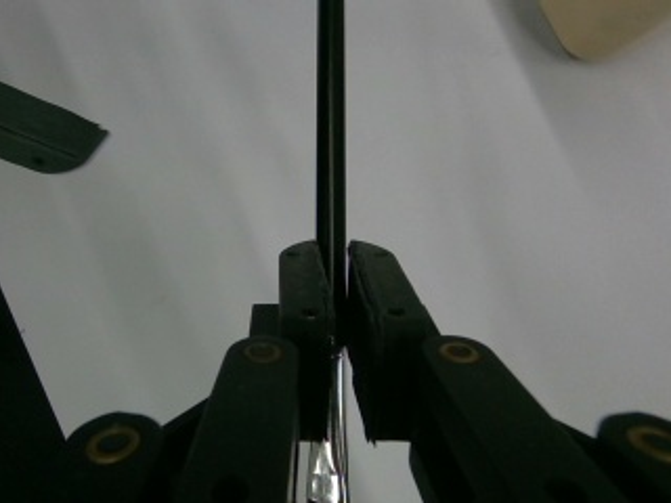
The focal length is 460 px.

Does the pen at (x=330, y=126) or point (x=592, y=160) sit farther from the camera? Point (x=592, y=160)
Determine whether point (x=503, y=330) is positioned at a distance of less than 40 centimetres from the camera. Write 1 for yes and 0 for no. 1
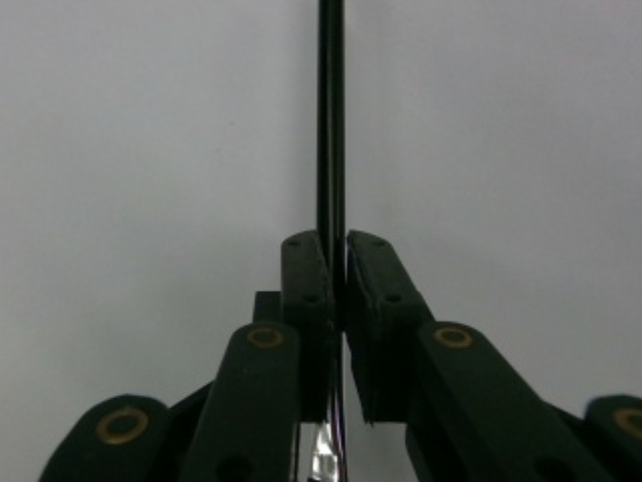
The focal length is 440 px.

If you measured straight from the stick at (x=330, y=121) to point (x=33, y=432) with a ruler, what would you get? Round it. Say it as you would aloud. Twelve centimetres
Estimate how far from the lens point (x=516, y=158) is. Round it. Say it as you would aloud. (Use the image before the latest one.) Twenty-four centimetres
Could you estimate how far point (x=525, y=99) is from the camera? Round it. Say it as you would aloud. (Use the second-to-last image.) Twenty-four centimetres
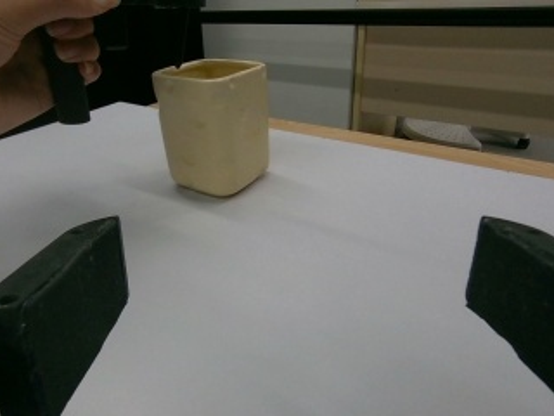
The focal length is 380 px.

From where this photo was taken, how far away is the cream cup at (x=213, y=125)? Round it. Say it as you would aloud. Thirty-one centimetres
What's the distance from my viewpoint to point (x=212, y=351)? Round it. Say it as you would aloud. Twenty-one centimetres
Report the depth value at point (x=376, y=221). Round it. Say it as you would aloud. Thirty-one centimetres
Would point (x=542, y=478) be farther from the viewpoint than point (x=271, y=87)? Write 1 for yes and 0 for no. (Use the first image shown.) 0
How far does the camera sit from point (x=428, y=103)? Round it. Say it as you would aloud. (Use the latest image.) One hundred forty-one centimetres
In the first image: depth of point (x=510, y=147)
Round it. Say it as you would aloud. Twenty-four centimetres
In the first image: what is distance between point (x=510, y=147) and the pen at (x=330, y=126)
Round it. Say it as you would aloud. Eighteen centimetres
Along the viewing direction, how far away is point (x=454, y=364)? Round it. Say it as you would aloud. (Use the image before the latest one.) Six centimetres
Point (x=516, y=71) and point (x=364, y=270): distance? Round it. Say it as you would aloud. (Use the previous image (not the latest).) Ten centimetres
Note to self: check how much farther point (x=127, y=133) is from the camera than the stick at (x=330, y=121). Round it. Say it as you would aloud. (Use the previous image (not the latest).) Four centimetres
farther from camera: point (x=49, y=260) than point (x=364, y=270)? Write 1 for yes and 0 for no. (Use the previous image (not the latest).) 1
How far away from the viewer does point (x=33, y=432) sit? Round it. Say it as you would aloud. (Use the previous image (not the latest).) Twelve centimetres
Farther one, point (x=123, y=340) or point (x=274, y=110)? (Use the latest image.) Point (x=274, y=110)
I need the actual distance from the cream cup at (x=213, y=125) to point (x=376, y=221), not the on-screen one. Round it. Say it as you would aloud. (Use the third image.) Fifteen centimetres
